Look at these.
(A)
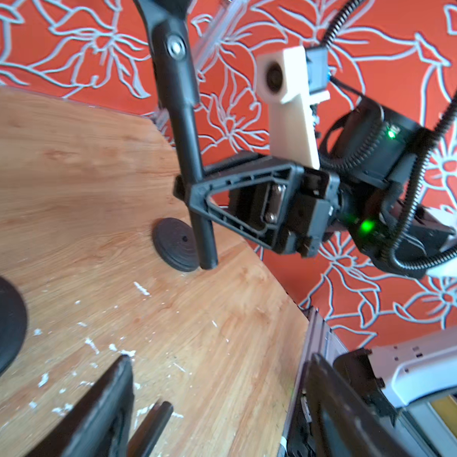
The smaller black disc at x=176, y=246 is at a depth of forty-six centimetres.
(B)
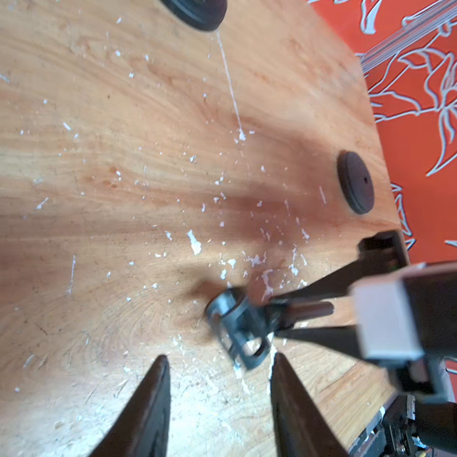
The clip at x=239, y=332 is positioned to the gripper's right.
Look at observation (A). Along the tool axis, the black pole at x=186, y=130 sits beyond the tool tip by twelve centimetres.
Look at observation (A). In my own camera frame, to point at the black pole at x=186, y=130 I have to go up.
